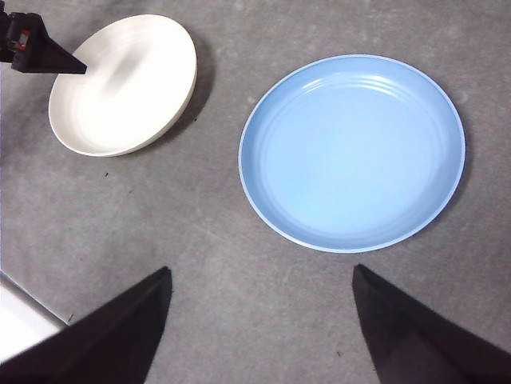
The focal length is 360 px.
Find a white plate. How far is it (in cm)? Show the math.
Pixel: (120, 89)
Edge pixels: (58, 138), (190, 36)
Size in pixels = √((190 - 58)² + (138 - 36)²) = 167 px
Real size ≈ 19.7 cm
Distance from the camera = focal length · real size / size in pixels = 360 · 19.7 / 167 = 42.5 cm
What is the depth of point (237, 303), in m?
0.329
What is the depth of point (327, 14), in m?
0.420
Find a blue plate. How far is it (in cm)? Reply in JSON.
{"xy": [351, 151], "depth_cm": 34.6}
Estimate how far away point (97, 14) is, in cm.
53.5
